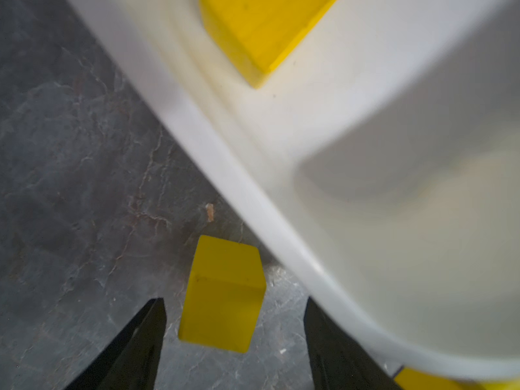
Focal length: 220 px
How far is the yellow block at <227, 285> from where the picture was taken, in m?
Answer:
about 0.081 metres
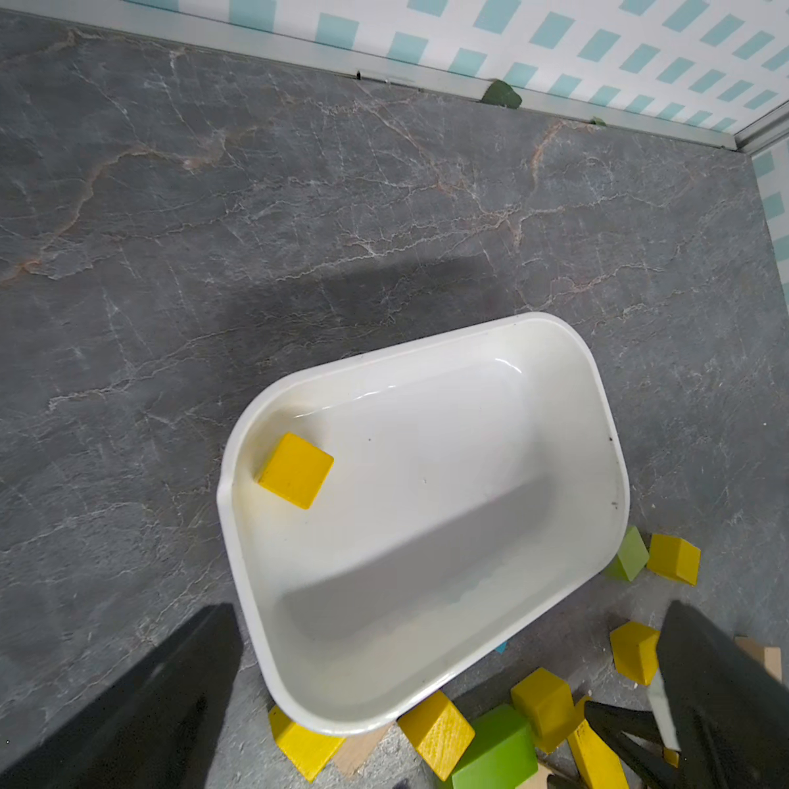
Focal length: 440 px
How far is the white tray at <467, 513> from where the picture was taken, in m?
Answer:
about 0.313 metres
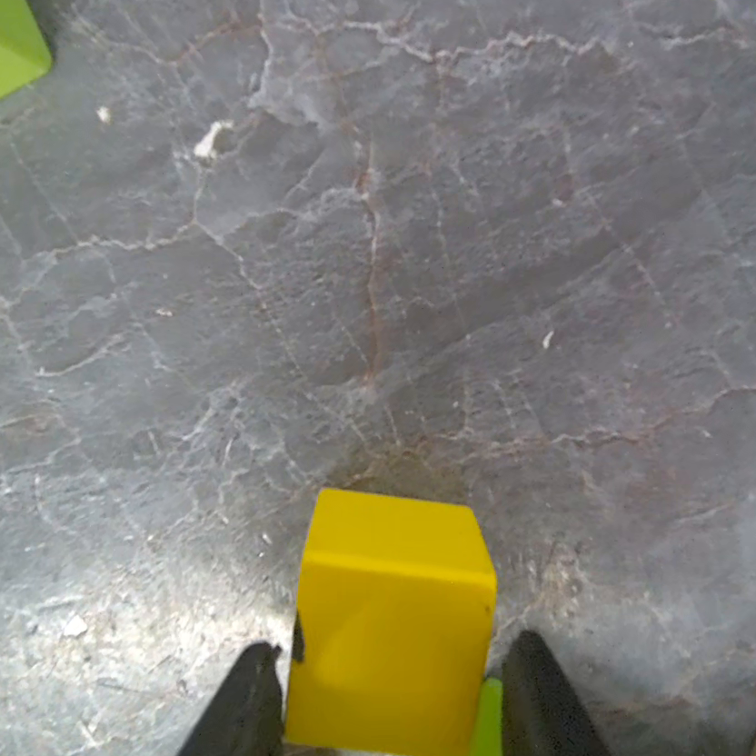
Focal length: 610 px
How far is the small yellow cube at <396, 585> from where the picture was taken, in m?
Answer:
about 0.091 metres
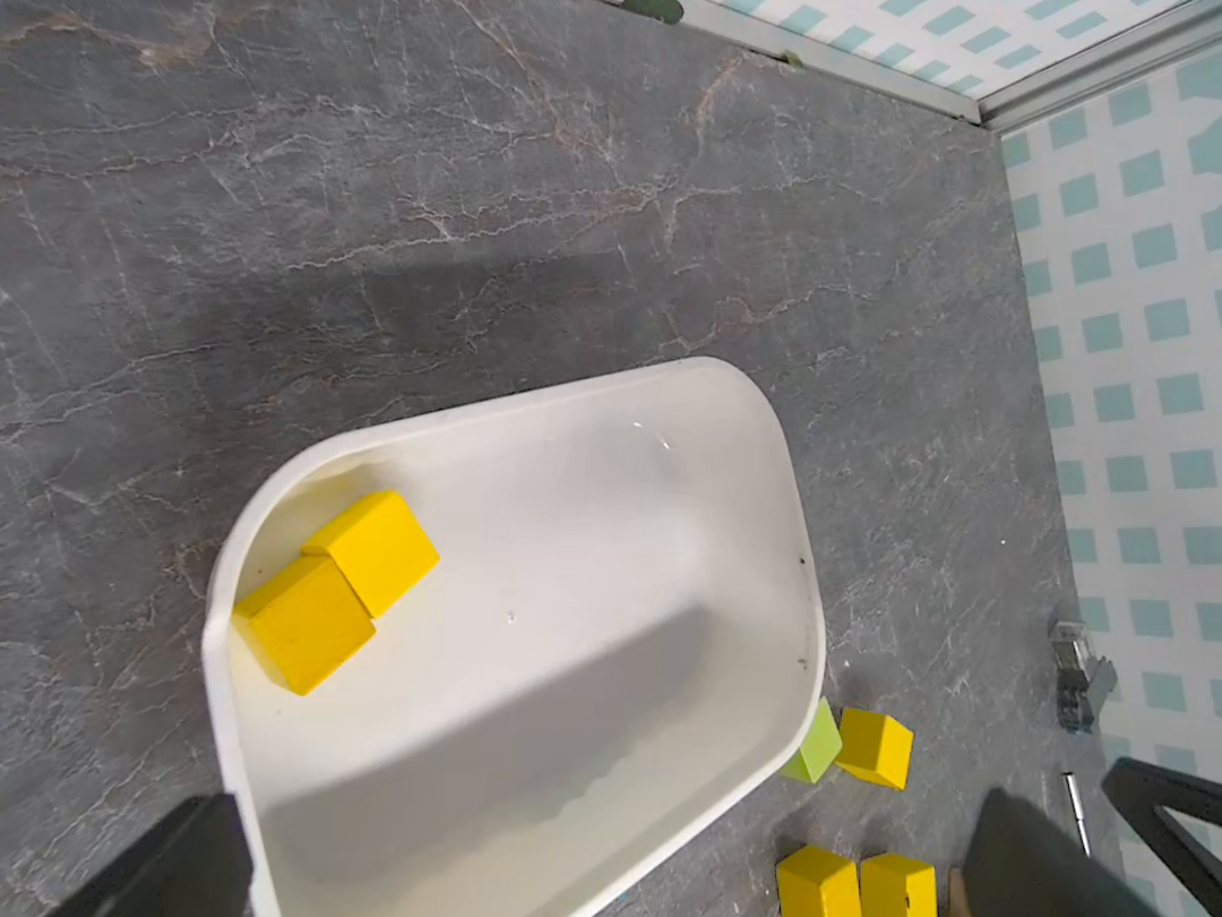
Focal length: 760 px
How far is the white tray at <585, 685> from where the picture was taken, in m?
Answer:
about 0.335 metres
